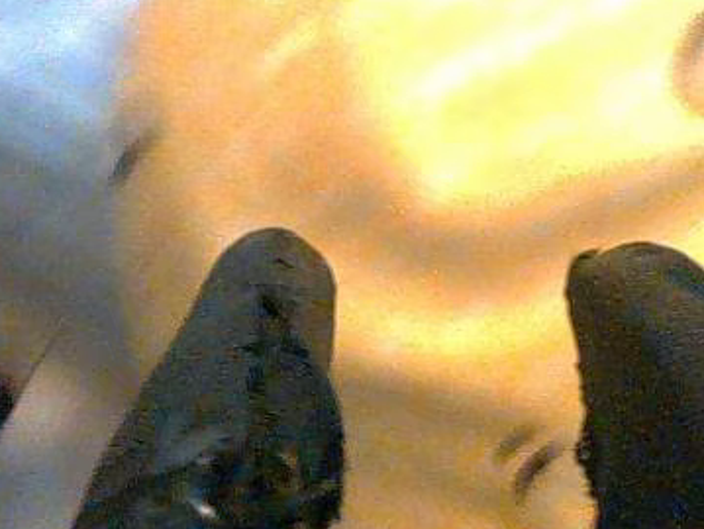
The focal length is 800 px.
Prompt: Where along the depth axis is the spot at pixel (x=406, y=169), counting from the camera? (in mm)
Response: The camera is 232 millimetres from the spot at pixel (x=406, y=169).

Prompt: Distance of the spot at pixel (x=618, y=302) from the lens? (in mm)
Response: Somewhere near 85 millimetres.

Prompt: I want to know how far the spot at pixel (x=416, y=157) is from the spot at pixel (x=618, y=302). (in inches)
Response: They're about 5.9 inches apart.

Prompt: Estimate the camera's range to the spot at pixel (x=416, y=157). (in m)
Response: The camera is 0.229 metres from the spot at pixel (x=416, y=157).

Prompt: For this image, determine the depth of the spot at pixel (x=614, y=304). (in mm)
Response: Roughly 85 millimetres from the viewpoint.

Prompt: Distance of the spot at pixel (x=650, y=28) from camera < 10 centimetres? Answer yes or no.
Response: no

